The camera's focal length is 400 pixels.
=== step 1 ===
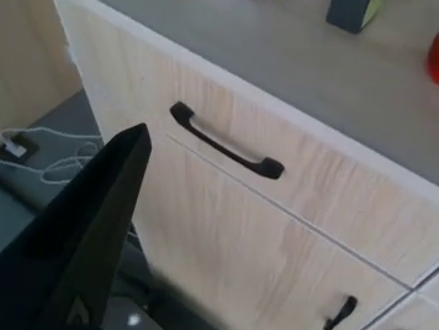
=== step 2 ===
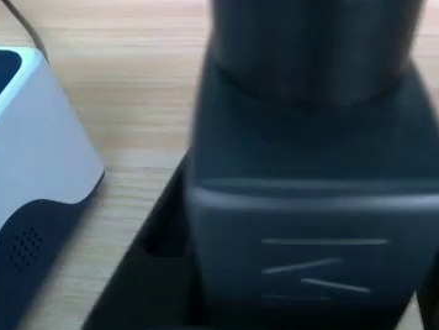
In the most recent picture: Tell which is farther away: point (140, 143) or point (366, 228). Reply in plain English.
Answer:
It's point (140, 143).
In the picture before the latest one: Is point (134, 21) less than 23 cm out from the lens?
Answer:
nope
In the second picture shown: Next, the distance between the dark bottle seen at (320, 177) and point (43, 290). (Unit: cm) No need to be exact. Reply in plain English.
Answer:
Roughly 14 cm.
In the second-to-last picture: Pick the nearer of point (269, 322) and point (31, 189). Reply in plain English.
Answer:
It's point (269, 322).
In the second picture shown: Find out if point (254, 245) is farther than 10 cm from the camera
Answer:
nope
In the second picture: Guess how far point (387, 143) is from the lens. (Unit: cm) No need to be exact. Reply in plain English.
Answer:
It's roughly 6 cm from the lens.
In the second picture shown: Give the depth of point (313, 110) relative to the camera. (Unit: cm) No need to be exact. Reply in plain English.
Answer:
It's 6 cm away.
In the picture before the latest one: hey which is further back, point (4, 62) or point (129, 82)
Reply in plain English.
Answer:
Point (4, 62) is further away.
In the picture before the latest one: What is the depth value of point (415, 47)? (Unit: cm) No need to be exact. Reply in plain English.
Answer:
That's 35 cm.
